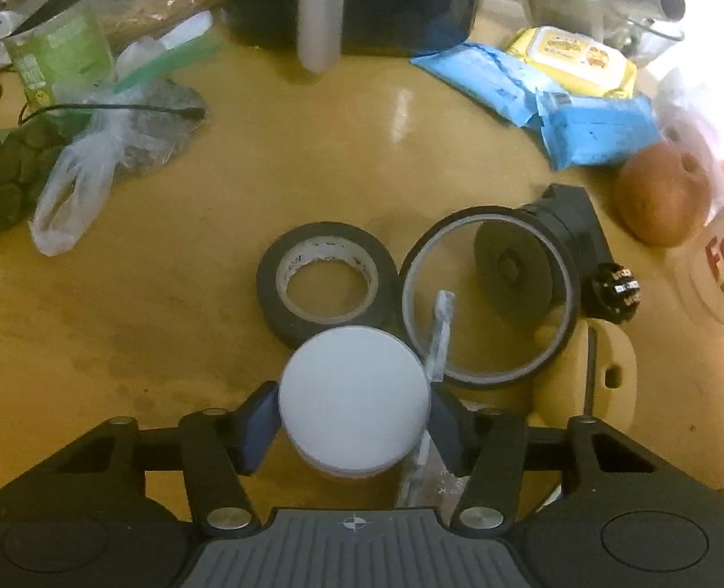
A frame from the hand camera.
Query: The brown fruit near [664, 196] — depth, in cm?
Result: Approx. 23.2 cm.
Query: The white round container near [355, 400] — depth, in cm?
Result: Approx. 13.7 cm.
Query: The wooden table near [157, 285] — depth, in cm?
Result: Approx. 22.8 cm.
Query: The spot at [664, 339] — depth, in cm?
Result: Approx. 23.3 cm.
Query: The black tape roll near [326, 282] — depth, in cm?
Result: Approx. 23.6 cm.
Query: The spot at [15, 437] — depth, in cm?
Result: Approx. 17.4 cm.
